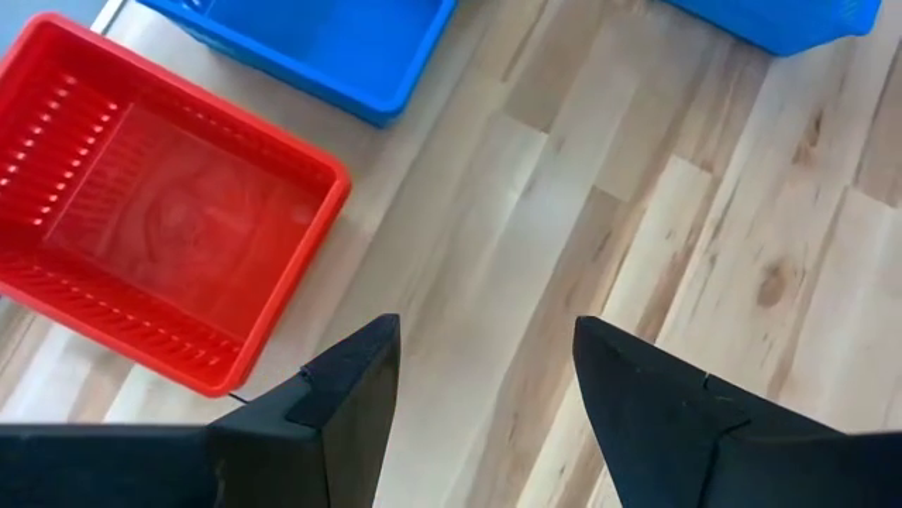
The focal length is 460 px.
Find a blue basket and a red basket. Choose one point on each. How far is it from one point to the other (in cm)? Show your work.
Blue basket: pixel (346, 48), depth ≈ 29.3 cm
Red basket: pixel (171, 203), depth ≈ 26.4 cm
Offset across the image ≈ 14.1 cm
Depth offset = 29.3 - 26.4 = 2.9 cm
Straight-line distance = √(offset across the image² + depth offset²) = √(14.1² + 2.9²) = 14.4 cm
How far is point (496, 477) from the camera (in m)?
0.305
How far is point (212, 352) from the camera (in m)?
0.223
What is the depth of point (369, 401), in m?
0.080
